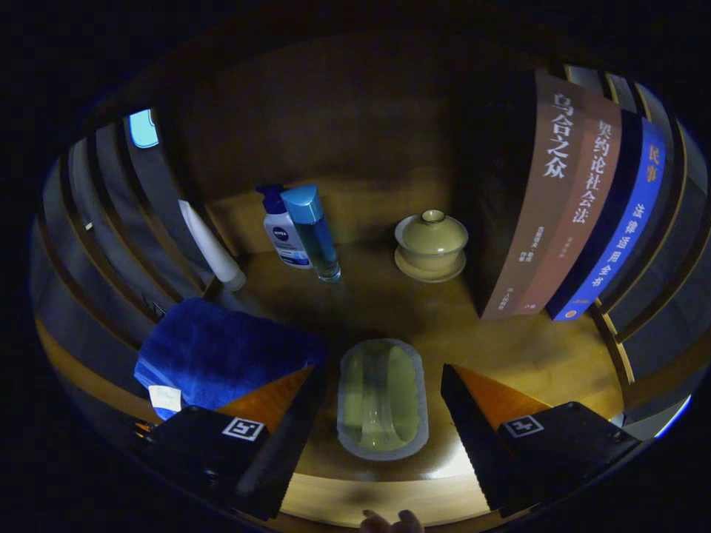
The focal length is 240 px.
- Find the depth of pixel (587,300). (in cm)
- 15.9 cm.
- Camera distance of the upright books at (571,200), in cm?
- 10.9 cm.
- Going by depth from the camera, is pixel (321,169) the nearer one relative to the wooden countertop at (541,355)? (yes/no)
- No.
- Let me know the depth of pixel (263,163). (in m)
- 0.272 m.
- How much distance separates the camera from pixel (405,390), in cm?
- 16.1 cm.
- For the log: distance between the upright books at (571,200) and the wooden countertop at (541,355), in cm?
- 17.5 cm.
